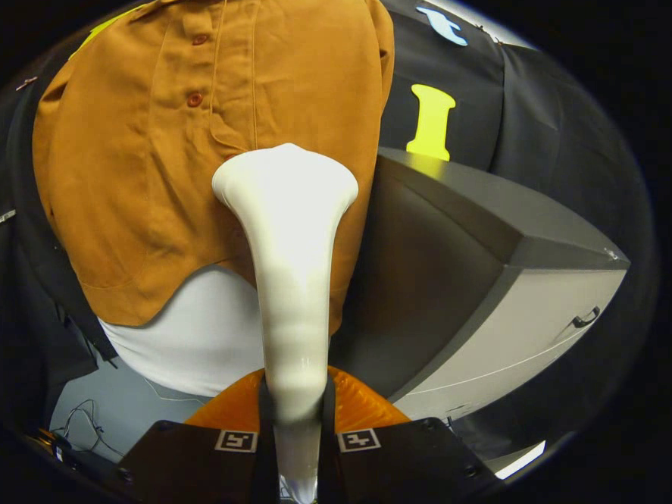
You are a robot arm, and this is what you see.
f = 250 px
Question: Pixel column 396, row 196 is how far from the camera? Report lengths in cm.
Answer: It's roughly 17.5 centimetres from the lens.

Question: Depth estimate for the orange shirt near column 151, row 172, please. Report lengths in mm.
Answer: Around 173 millimetres.

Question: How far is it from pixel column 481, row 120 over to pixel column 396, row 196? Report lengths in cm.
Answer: My estimate is 83.8 centimetres.

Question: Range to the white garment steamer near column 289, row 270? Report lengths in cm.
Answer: It's roughly 11.8 centimetres from the lens.

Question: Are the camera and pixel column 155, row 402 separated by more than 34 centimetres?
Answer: yes

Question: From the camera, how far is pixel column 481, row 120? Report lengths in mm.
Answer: The depth is 643 millimetres.

